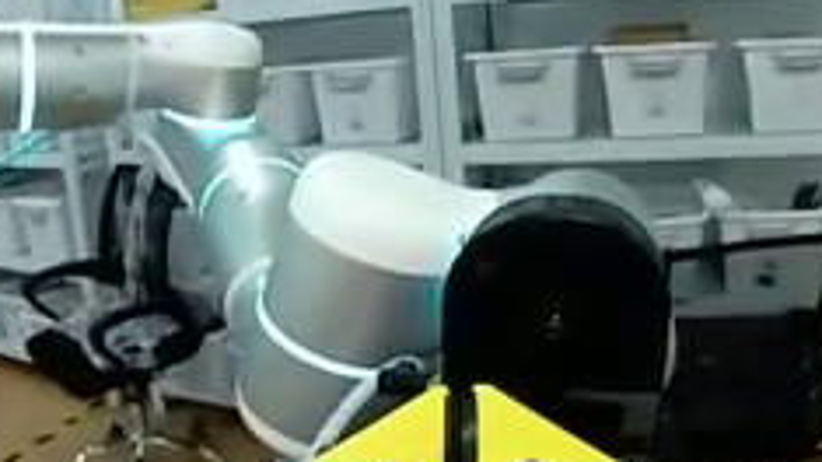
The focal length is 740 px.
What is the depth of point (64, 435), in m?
2.17
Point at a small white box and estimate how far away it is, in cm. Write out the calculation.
Location: (526, 89)
Endpoints: (477, 92), (575, 92)
Size in pixels = 575 - 477 = 98 px
Physical size ≈ 24.7 cm
Depth = focal length · physical size / size in pixels = 740 · 24.7 / 98 = 186.5 cm
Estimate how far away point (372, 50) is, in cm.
240.9
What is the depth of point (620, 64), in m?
1.77
